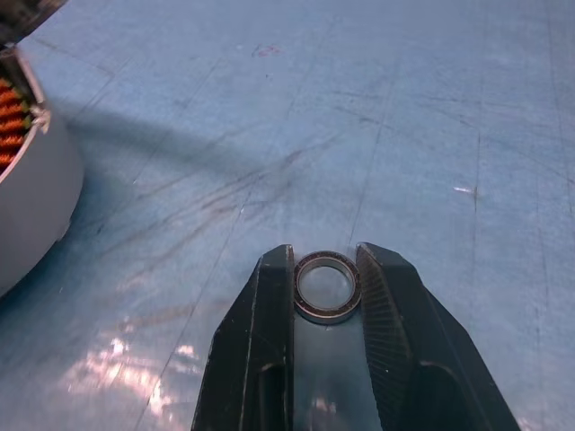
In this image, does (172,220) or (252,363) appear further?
(172,220)

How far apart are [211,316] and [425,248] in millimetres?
69

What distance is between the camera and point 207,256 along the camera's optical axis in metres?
0.11

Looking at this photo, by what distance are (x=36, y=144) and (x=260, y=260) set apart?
6.1 cm

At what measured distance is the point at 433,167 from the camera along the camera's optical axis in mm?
132

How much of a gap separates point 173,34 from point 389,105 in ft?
0.35

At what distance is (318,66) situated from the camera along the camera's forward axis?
16.0 centimetres

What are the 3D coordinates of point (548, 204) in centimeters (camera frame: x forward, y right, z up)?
(12.4, 9.4, 0.4)

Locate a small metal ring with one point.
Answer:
(327, 286)

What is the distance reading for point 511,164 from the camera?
134mm

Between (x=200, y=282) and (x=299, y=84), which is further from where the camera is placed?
(x=299, y=84)

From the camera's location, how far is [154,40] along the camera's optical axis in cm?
16.8

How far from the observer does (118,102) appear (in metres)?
0.14

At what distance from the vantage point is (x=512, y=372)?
94 millimetres

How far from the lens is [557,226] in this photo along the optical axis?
0.12m

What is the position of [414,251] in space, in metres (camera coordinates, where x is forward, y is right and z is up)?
(0.112, 0.042, -0.012)

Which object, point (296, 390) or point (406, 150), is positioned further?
point (406, 150)

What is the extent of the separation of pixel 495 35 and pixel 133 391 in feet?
0.72
